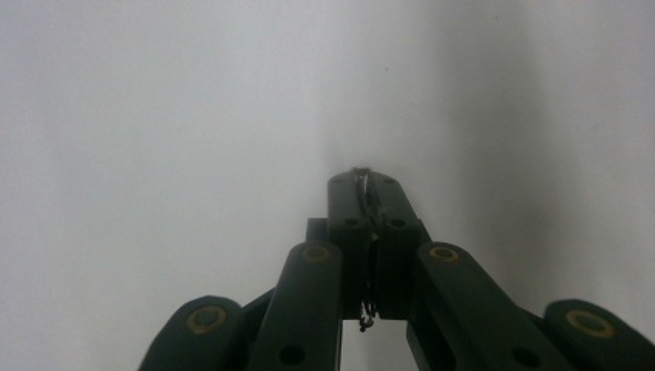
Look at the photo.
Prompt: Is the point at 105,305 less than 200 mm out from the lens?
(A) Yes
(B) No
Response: A

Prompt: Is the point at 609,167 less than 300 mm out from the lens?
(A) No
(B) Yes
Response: B

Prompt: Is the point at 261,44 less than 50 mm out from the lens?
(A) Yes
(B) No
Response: B

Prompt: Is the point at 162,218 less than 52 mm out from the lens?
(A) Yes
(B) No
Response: B

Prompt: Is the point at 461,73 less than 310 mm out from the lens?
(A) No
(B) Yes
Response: B

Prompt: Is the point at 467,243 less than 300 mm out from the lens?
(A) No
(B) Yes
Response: B

